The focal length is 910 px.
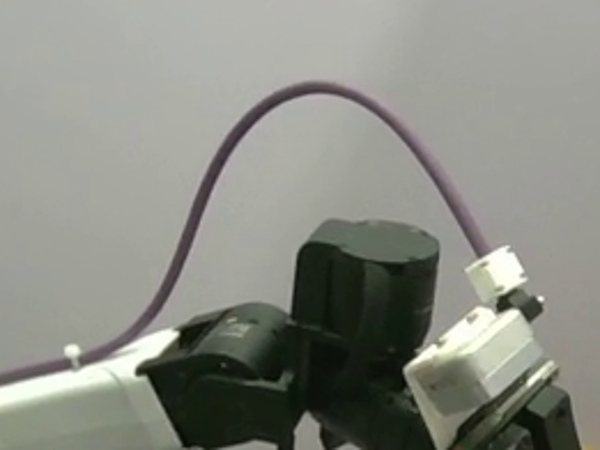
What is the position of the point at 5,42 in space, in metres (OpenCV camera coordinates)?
(-0.229, -0.142, 0.804)

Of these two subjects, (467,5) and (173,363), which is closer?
(173,363)

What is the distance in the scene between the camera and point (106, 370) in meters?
0.51

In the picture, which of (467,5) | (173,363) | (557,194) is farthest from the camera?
(557,194)

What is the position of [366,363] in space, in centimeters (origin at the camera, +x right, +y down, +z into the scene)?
(3.4, 7.0, 45.9)

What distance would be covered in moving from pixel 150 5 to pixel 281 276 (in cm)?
26.9

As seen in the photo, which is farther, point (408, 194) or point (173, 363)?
point (408, 194)

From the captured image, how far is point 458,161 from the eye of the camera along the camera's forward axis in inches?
36.66

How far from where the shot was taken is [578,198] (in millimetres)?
980

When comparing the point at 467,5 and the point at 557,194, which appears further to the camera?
the point at 557,194

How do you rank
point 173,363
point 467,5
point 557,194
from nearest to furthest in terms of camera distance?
point 173,363 → point 467,5 → point 557,194

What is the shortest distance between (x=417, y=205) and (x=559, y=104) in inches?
7.36

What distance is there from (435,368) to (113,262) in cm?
54.7

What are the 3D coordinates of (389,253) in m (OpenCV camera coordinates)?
(0.044, 0.014, 0.446)

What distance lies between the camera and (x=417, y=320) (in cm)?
45.7

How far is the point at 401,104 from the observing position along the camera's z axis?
90.2 centimetres

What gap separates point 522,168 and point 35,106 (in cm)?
46.9

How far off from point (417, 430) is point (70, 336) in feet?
1.67

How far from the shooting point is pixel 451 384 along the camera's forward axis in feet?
1.21

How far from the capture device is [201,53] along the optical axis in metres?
0.84

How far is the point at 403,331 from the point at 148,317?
267 millimetres

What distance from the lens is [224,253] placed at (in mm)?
893

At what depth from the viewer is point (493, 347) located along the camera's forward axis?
364 mm
